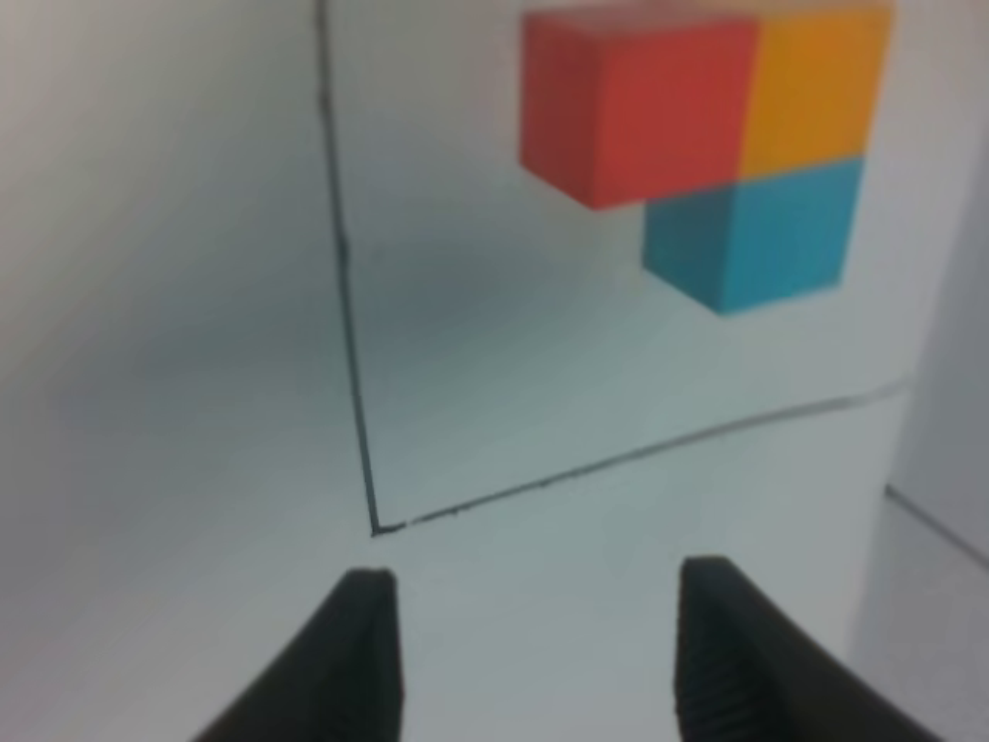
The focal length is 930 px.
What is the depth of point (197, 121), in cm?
19.8
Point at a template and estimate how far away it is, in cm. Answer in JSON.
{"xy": [479, 340], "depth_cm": 25.3}
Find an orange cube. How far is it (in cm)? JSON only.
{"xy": [819, 85], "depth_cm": 22.6}
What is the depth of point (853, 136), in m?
0.24
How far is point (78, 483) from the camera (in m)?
0.22
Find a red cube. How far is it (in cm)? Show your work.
Location: (634, 101)
Endpoints: (523, 105), (745, 105)
Size in pixels = 745 − 523 = 222 px
Physical size ≈ 5.3 cm
Depth = focal length × physical size ÷ size in pixels = 930 × 5.3 ÷ 222 = 22.2 cm
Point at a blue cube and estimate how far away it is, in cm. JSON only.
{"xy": [757, 232], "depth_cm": 24.2}
